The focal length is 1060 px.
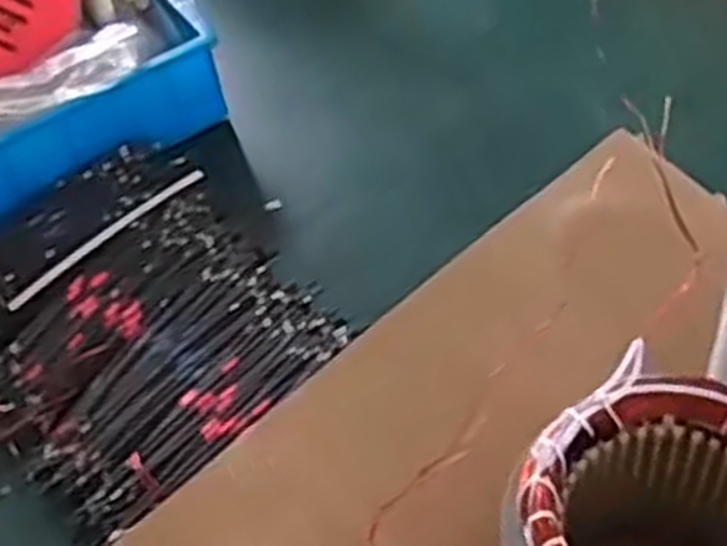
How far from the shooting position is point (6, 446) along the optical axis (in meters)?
0.736

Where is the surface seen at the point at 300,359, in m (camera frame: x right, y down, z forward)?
(-0.041, 0.057, 0.697)

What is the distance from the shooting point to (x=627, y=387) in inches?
19.50

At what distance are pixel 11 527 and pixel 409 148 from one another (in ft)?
1.409

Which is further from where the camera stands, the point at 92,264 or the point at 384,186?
the point at 384,186

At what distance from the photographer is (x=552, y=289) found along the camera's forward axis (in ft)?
2.225

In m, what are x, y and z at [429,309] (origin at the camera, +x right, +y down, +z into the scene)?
(0.043, 0.024, 0.681)

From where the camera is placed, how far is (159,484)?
660 millimetres

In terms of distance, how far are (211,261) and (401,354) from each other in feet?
0.577

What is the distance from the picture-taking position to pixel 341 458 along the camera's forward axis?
2.142ft

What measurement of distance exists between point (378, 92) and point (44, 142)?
0.273m

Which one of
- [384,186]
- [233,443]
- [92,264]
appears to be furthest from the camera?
[384,186]

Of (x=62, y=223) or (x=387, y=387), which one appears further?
(x=62, y=223)

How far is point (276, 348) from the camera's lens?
70.9 centimetres

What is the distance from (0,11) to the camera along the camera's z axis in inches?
32.95

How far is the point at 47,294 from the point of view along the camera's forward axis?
0.785m

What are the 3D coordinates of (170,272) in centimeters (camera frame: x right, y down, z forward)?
(-13.7, 0.1, 76.8)

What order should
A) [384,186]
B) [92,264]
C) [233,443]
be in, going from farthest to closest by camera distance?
[384,186], [92,264], [233,443]

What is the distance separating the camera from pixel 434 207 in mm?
871

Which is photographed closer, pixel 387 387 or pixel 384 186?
pixel 387 387

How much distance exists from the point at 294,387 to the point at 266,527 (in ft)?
0.304

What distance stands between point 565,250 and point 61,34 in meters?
0.431

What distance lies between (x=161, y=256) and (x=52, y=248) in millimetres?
94
